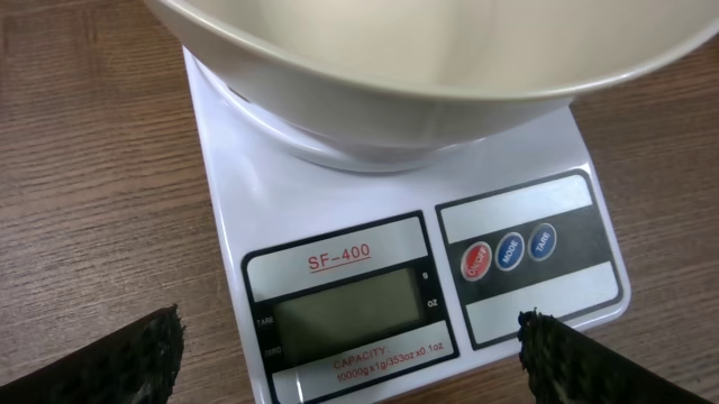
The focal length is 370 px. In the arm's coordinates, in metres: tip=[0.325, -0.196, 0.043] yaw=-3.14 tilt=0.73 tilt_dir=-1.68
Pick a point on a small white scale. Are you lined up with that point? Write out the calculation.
Small white scale: at (390, 265)
Where the gripper would land if lowered straight down: (347, 324)
Error right in the picture ≈ 0.015 m
Error up in the picture ≈ 0.021 m
Picture right, in the arm's axes = (cos(yaw), sin(yaw)) = (cos(-3.14), sin(-3.14)) = (-1.000, -0.002)
Picture up, in the arm's axes = (-sin(yaw), cos(yaw)) = (0.002, -1.000)
Move = error right × picture right + error up × picture up = 0.015 × (-1.000, -0.002) + 0.021 × (0.002, -1.000) = (-0.015, -0.021) m
Target = tip + move = (0.325, -0.196) + (-0.015, -0.021) = (0.310, -0.217) m
Distance to move = √((-0.015)² + (-0.021)²) = 0.026 m
Lined up (within 0.02 m)? 0.026 ≥ 0.02, so no
